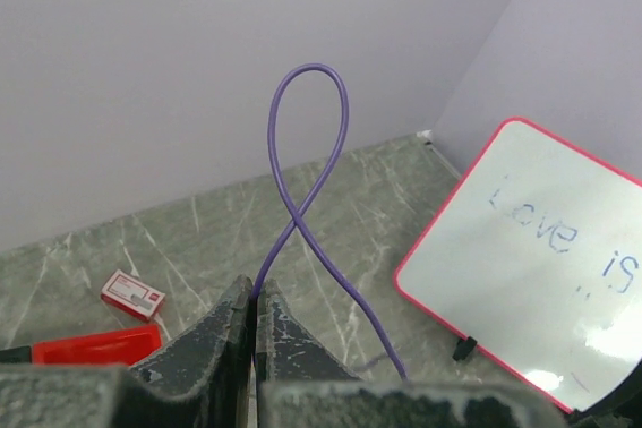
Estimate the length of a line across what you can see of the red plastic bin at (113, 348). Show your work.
Actual size ≈ 12.0 cm
Opposite edges: (33, 362), (161, 341)
Apparent size = √((161 - 33)² + (362 - 341)²) = 130 px
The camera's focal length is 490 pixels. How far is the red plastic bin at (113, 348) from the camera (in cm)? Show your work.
Depth = focal length × actual size / apparent size = 490 × 12.0 / 130 = 45.2 cm
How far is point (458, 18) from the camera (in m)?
0.743
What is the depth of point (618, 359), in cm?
60.3
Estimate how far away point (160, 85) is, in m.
0.544
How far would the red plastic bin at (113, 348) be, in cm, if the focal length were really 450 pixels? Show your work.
Depth = focal length × actual size / apparent size = 450 × 12.0 / 130 = 41.5 cm
